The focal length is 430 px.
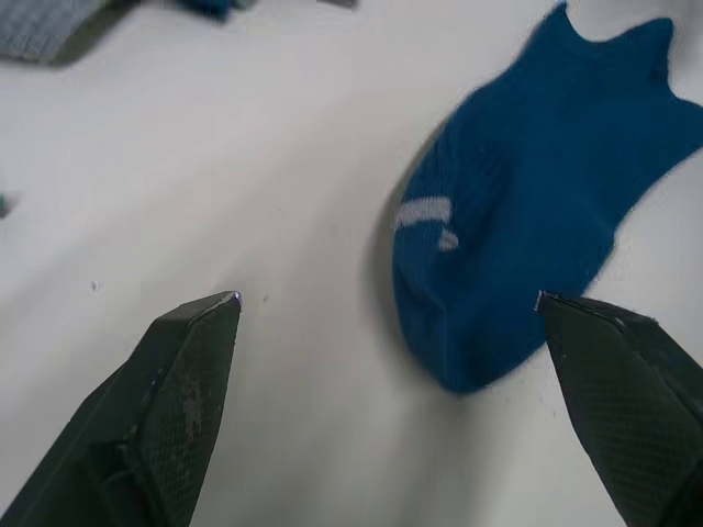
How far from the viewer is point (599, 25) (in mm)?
234

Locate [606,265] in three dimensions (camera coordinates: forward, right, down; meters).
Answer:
(0.160, 0.095, 0.002)

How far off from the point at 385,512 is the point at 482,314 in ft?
0.183

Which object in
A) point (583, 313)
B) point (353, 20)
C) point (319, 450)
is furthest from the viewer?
point (353, 20)

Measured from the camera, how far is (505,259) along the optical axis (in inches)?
5.01

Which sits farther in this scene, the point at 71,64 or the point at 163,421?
the point at 71,64

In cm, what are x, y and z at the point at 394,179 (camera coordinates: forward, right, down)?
(15.3, 1.5, -2.8)

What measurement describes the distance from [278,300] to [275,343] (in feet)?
0.041

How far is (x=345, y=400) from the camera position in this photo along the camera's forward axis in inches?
4.51

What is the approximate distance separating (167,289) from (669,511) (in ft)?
0.372

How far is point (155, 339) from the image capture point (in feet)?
0.231

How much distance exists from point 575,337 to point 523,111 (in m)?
0.111

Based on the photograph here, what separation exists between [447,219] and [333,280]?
0.038m

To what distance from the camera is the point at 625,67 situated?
0.664ft

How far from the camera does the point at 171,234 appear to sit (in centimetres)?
12.5

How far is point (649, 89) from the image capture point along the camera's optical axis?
0.202 meters

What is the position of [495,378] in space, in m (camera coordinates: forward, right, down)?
(0.120, 0.040, 0.033)

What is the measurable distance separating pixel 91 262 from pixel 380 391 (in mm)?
85

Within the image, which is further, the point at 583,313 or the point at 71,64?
the point at 71,64

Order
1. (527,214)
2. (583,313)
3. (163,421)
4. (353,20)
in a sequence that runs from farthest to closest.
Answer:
1. (353,20)
2. (527,214)
3. (583,313)
4. (163,421)

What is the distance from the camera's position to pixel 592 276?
0.139 metres

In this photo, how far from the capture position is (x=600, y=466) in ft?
0.249
